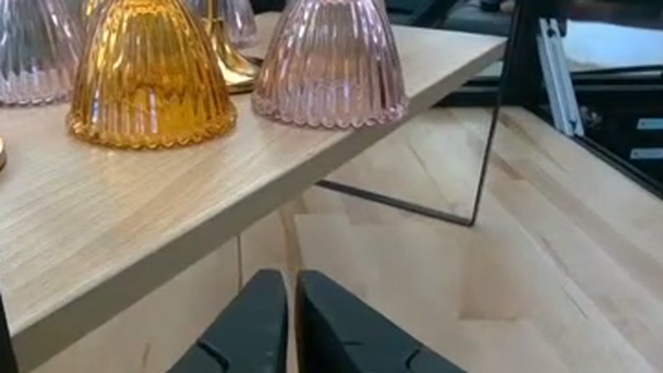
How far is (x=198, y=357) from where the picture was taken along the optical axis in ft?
0.226

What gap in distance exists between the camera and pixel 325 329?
8.4 centimetres

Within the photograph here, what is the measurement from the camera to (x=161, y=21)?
0.284 metres

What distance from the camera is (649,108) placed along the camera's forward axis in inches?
33.30

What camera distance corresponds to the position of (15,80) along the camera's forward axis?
32.2 centimetres
